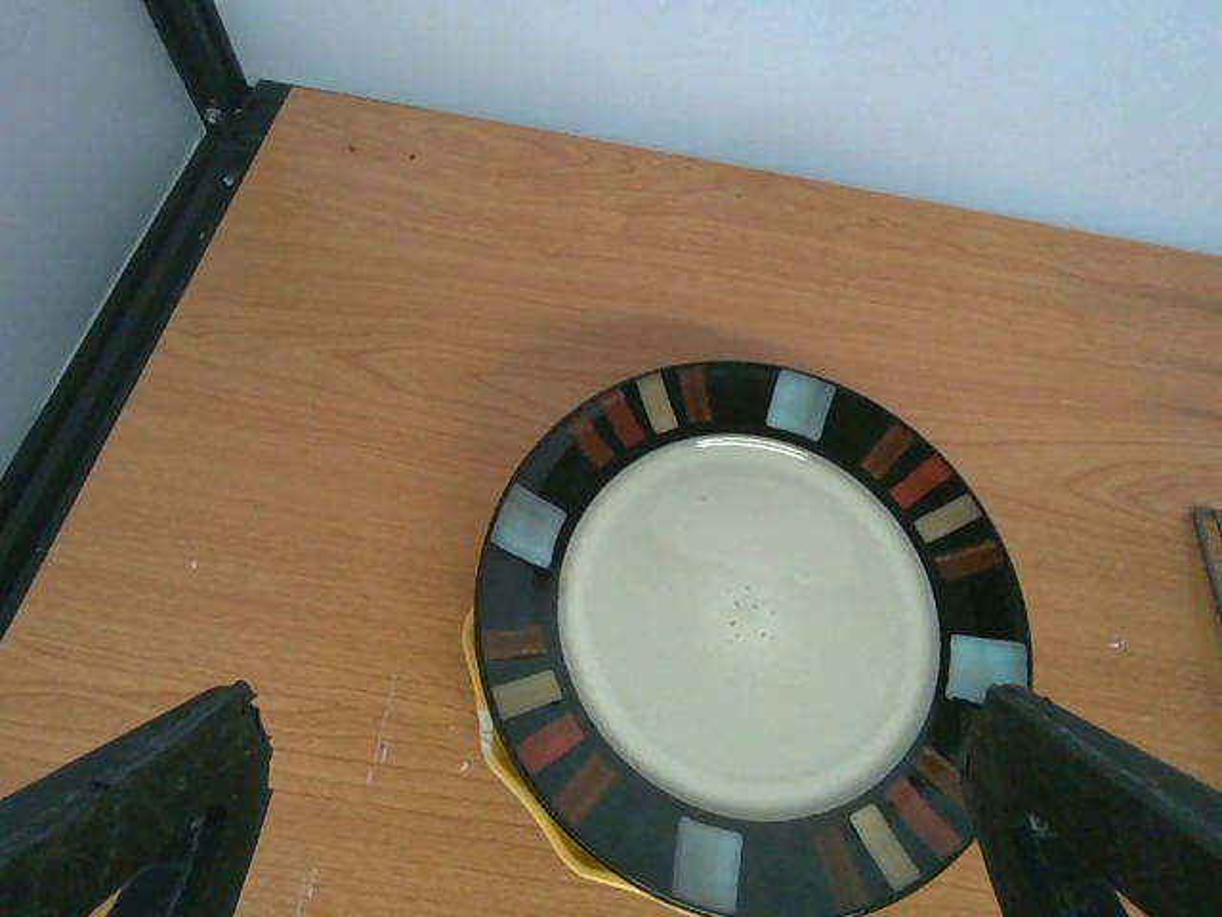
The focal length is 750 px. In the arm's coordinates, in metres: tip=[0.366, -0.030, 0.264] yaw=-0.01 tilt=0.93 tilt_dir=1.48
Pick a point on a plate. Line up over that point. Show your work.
Plate: at (753, 616)
Where the gripper would land: (559, 812)
Error right in the image: about 0.079 m
Error up in the image: about 0.076 m
Image right, in the arm's axes = (cos(yaw), sin(yaw)) = (cos(-0.01), sin(-0.01)) = (1.000, -0.010)
Image up, in the arm's axes = (-sin(yaw), cos(yaw)) = (0.010, 1.000)
Move = error right * image right + error up * image up = 0.079 * (1.000, -0.010) + 0.076 * (0.010, 1.000) = (0.080, 0.075) m
New position = tip + move = (0.366, -0.030) + (0.080, 0.075) = (0.446, 0.045) m
Length of the move = sqrt(0.080^2 + 0.075^2) = 0.110 m
Lined up to begin with (within 0.02 m)? 0.110 >= 0.02, so no
